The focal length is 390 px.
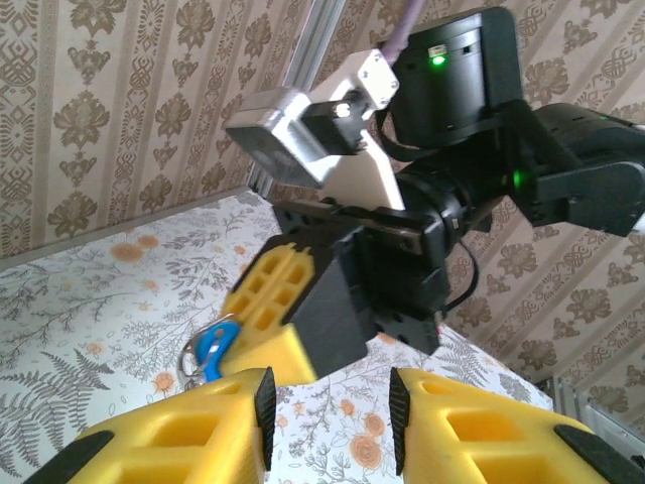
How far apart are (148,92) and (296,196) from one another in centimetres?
41.7

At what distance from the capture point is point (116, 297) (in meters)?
0.477

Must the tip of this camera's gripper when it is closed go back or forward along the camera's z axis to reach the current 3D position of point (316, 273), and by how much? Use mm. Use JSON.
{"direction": "forward", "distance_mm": 74}

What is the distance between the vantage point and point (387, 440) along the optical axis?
479 millimetres

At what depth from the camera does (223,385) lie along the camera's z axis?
0.263ft

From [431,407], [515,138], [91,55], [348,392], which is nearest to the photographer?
[431,407]

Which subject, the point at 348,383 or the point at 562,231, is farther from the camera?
the point at 562,231

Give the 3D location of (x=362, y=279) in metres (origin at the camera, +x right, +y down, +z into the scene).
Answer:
(0.017, 0.018, 0.189)

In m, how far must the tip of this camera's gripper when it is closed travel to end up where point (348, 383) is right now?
0.456

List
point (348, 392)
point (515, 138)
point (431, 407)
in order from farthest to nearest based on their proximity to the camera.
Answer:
point (348, 392), point (515, 138), point (431, 407)

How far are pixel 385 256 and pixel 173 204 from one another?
609 millimetres

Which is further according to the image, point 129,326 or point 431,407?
point 129,326

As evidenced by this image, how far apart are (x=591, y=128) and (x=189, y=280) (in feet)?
1.618

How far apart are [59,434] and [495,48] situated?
43.9 cm

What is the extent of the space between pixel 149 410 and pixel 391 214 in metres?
0.133

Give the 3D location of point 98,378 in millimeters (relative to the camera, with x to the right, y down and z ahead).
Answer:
(-229, 137, 391)

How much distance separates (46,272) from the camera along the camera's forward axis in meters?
0.465

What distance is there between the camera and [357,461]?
437 mm

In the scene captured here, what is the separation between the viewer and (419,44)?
19.4cm

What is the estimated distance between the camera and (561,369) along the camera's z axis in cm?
74.0

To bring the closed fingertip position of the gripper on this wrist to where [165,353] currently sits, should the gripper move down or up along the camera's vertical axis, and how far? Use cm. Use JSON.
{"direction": "down", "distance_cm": 9.2}

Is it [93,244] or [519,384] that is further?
[519,384]

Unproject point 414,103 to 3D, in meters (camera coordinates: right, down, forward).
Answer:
(0.048, -0.075, 0.211)

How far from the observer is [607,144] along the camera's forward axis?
20.7 cm

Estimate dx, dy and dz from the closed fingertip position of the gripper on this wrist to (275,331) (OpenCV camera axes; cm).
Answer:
(-2.2, 0.2, 6.7)

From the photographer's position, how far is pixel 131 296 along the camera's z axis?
1.601ft

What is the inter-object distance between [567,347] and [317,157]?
754mm
